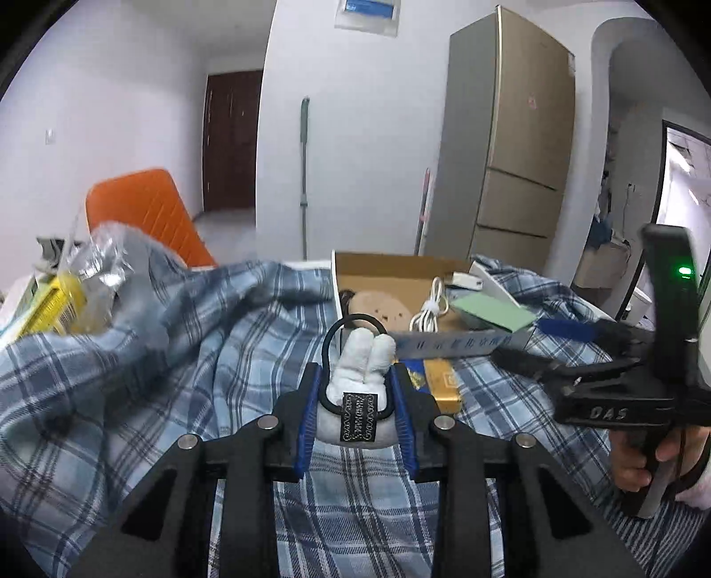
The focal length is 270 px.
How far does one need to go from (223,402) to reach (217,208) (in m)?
4.093

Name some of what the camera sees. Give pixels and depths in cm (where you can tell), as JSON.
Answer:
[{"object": "box", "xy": [444, 347], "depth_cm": 27.0}, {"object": "white plush rabbit hair tie", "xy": [360, 378]}, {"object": "blue plaid shirt", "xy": [200, 355], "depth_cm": 20.8}]

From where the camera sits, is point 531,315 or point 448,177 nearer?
point 531,315

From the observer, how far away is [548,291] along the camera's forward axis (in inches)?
15.05

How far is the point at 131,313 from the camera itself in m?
0.160

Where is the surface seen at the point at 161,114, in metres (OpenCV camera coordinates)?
(-1.948, -1.864, 1.720)

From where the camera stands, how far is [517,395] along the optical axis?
0.237m

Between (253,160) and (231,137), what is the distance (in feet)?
1.608

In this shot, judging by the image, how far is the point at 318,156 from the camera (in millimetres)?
1212

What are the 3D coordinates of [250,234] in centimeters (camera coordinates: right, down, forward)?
(-116.8, -72.3, 282.6)

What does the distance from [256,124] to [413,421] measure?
4013 millimetres

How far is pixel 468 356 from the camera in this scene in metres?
0.288

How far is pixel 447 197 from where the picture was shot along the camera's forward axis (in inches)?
49.46

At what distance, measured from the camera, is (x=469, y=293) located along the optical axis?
0.360 m

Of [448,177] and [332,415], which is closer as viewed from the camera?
[332,415]

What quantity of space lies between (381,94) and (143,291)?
1403 mm

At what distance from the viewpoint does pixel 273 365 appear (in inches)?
9.58

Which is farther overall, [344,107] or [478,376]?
[344,107]
